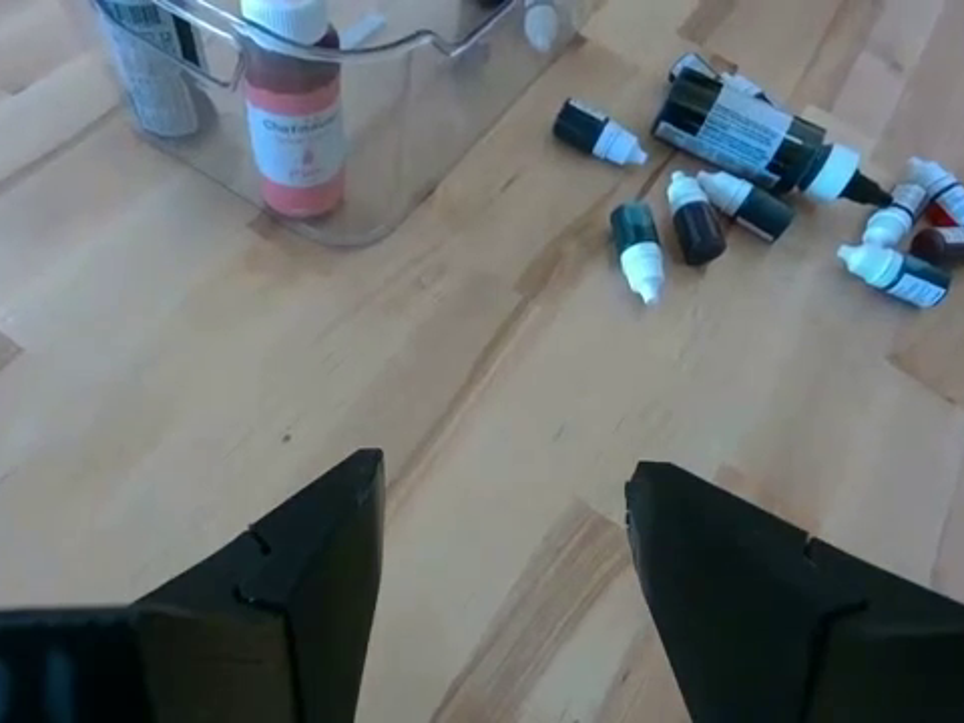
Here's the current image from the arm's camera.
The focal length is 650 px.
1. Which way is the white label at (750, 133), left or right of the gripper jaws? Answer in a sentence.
The side of the gripper that the white label at (750, 133) is on is the right.
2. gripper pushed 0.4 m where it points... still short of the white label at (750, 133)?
No.
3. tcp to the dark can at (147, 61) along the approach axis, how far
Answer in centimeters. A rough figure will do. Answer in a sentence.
Along where the gripper points, the separation between its tips and the dark can at (147, 61) is 17 cm.
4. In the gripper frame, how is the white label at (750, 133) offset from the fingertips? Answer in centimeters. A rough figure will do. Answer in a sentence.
It's 13 cm to the right, 6 cm up and 23 cm forward.
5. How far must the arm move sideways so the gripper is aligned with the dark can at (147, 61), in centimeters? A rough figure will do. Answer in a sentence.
The lateral move that lines the hand up with the dark can at (147, 61) is 13 cm to the left.
